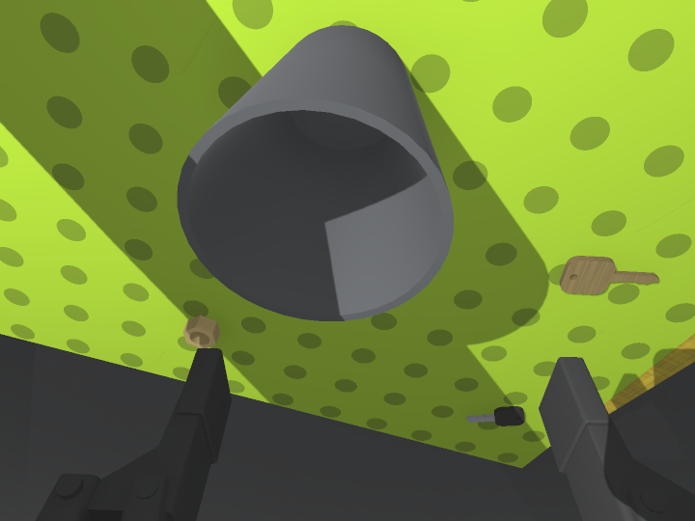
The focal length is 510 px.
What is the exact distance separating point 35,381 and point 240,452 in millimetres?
782

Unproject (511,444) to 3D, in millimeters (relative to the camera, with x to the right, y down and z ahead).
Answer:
(127, 142, 392)

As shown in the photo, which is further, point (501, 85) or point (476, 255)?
point (476, 255)

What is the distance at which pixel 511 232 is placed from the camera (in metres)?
0.257

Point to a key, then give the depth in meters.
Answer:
(597, 275), 0.266 meters

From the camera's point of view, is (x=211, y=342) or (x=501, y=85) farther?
(x=211, y=342)

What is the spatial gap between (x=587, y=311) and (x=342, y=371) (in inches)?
6.30

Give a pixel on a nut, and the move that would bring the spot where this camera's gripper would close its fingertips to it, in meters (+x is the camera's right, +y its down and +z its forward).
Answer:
[200, 337], offset (-0.106, 0.018, 0.194)

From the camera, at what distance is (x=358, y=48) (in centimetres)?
16.9

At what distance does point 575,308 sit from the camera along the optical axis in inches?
11.36

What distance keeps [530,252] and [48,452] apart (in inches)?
96.78

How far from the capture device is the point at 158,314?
32.5 centimetres

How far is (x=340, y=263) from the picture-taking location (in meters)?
0.185

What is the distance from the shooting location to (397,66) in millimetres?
181

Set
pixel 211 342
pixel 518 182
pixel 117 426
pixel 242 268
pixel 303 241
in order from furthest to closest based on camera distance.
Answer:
pixel 117 426 → pixel 211 342 → pixel 518 182 → pixel 303 241 → pixel 242 268

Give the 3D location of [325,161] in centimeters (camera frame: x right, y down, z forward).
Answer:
(-1.0, -4.4, 22.3)

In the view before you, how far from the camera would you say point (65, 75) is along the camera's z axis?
222 mm

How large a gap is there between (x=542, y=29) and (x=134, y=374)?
1760 millimetres

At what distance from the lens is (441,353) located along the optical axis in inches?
12.84

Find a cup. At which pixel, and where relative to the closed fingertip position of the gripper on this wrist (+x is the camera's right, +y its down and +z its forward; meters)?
[320, 185], offset (-0.022, -0.063, 0.077)
